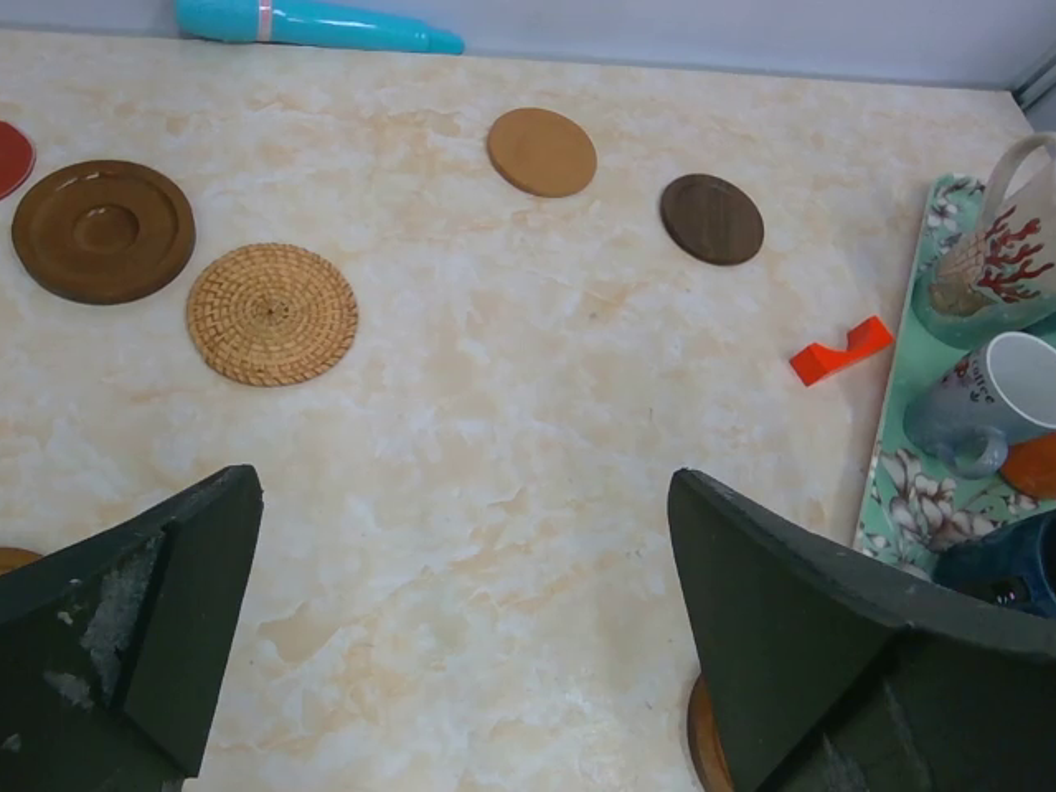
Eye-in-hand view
Q1. How wide do my fingers need to spread to hold the dark brown coaster near [711, 218], in cm?
A1. approximately 8.9 centimeters

Q2. Estimate the distance from the camera to the tan coaster near [269, 309]. [cm]
A2. approximately 46.3 centimeters

Q3. How much is the width of the tan coaster near [269, 309], in cm?
A3. approximately 10.7 centimeters

